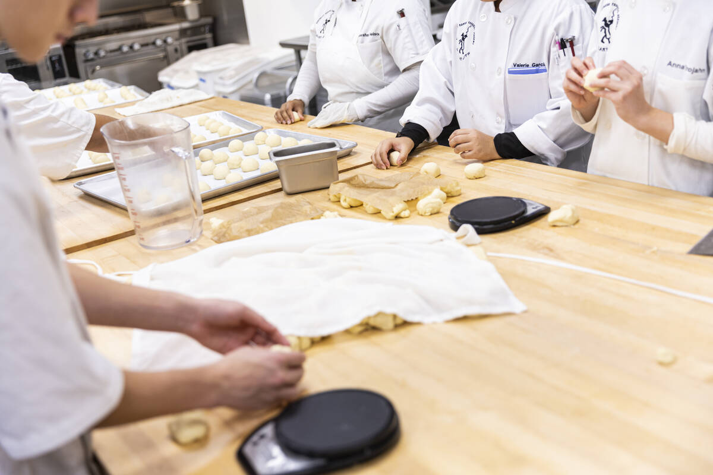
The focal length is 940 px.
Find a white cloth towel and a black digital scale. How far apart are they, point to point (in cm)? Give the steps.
White cloth towel: pixel (325, 281), depth: about 150.6 cm
Black digital scale: pixel (495, 214), depth: about 168.5 cm
Offset across the image: about 31.9 cm
Depth offset = 168.5 - 150.6 = 17.9 cm
Distance = sqrt(offset across the image^2 + depth offset^2) = sqrt(31.9^2 + 17.9^2) = 36.6 cm
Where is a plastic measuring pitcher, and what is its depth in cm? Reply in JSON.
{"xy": [157, 177], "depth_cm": 172.0}
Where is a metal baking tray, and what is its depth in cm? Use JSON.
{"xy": [217, 186], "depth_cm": 203.0}
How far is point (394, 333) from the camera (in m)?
1.429
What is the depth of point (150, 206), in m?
1.751
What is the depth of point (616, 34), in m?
1.869
